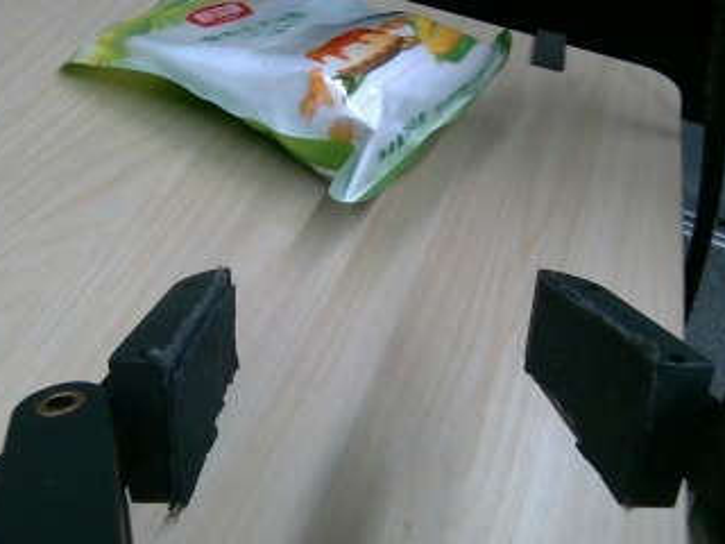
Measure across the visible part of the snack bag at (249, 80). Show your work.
True size ~ 18.6 cm
Edge pixels: (83, 47), (450, 121)
Apparent size = sqrt((450 - 83)**2 + (121 - 47)**2) = 374 px
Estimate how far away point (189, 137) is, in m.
0.241
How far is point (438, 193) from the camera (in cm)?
23.0
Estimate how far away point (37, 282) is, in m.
0.184
